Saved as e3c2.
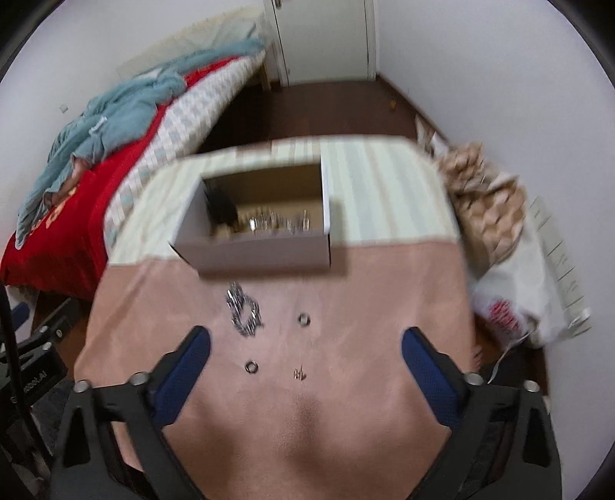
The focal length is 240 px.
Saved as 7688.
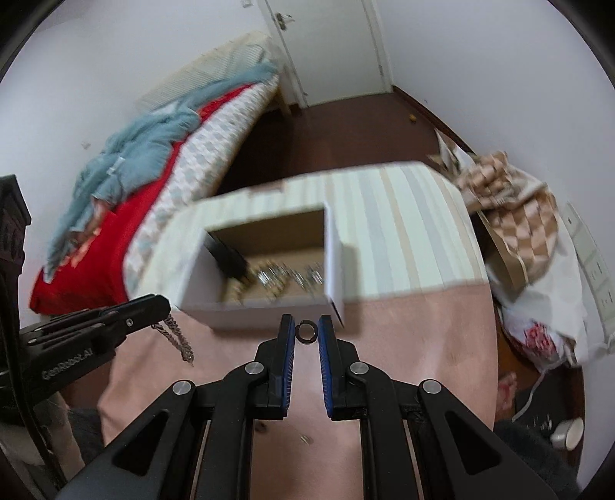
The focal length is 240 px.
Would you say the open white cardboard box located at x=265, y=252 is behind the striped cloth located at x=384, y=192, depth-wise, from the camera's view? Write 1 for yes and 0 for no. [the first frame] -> 0
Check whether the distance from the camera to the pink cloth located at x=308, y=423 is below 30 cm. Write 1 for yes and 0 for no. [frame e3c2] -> 1
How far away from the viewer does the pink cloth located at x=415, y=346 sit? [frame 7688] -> 21.2 cm
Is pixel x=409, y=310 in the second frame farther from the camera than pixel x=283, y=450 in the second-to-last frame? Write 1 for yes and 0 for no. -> 1
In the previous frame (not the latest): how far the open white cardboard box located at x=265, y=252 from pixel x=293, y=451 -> 21.3 cm
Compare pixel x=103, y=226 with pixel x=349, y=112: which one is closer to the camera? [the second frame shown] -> Pixel x=103, y=226
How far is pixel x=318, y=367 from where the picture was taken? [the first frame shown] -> 22.4 cm
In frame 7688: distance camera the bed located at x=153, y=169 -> 59.5 cm
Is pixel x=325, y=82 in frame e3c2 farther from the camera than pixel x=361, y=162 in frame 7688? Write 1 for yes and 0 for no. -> 1
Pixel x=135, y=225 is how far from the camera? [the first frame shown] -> 37.2 cm
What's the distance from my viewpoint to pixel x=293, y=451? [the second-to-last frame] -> 17.9 cm
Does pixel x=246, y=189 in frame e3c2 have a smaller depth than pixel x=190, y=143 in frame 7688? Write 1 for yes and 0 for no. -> 1
